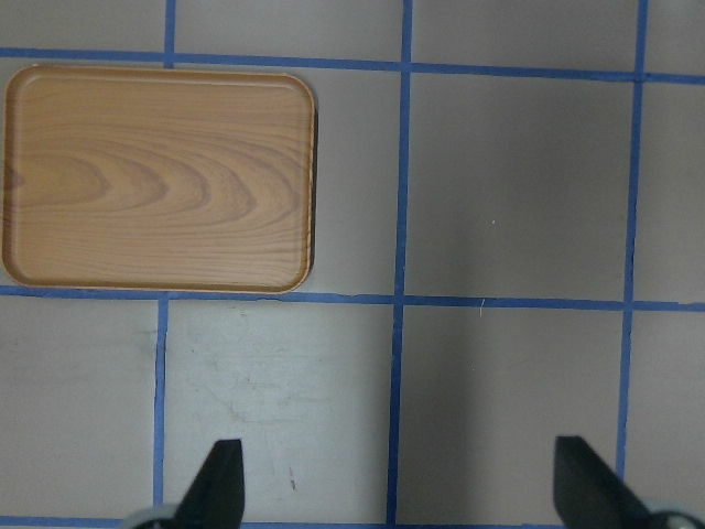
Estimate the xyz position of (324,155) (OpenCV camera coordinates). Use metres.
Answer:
(-0.034, -0.111, 0.528)

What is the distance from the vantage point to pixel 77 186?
0.520 metres

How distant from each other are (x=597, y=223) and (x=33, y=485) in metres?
0.649

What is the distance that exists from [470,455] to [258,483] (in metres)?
0.225

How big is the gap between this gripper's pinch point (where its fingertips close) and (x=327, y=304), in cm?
37.3

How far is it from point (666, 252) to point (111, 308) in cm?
58.4

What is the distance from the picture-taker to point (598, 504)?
12.0 cm

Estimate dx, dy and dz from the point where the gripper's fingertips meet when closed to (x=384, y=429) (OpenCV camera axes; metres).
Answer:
(0.017, 0.115, 0.374)

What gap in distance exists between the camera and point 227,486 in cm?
13.0

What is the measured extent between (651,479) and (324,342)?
0.380m

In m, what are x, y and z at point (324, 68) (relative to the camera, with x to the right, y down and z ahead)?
(-0.034, -0.201, 0.527)

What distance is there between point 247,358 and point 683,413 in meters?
0.467

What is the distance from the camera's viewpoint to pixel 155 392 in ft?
1.730

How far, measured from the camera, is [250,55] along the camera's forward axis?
524mm

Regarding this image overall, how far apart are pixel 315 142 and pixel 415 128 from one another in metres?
0.105

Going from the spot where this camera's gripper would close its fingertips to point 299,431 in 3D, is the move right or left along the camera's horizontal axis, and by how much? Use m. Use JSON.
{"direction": "left", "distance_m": 0.073}

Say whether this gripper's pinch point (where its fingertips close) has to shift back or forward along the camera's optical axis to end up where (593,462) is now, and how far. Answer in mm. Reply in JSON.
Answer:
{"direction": "back", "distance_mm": 31}

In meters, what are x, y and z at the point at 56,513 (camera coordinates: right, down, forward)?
(-0.313, 0.259, 0.527)

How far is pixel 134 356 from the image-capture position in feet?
1.726

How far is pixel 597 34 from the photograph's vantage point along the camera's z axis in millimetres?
534

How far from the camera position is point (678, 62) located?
53.6 cm

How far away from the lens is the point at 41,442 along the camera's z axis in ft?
1.722
